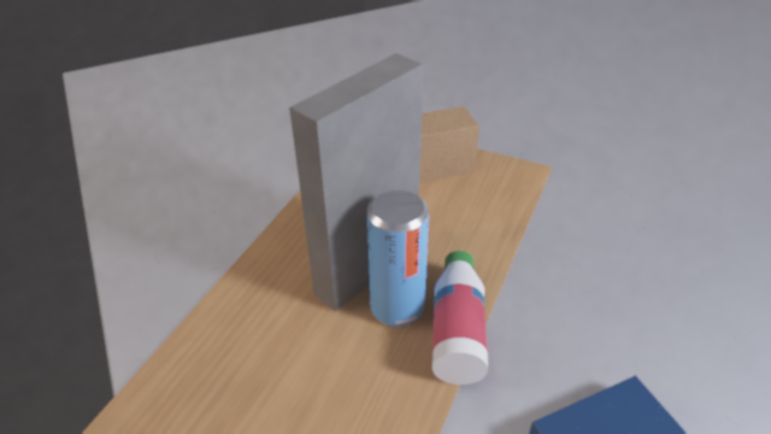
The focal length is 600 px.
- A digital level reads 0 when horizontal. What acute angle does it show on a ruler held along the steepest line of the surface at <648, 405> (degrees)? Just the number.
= 0
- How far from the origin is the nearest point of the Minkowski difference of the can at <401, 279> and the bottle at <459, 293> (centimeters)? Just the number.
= 1.0
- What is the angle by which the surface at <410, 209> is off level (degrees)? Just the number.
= 0
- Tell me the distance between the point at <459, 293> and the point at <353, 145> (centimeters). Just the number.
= 17.0
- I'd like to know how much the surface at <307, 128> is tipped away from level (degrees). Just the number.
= 90
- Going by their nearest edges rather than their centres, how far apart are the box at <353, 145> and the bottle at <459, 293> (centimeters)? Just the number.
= 4.8
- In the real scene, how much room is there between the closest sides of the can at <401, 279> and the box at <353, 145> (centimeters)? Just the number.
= 1.5
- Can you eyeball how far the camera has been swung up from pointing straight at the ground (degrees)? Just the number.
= 48
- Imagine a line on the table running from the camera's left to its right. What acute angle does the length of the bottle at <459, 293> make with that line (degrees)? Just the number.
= 85
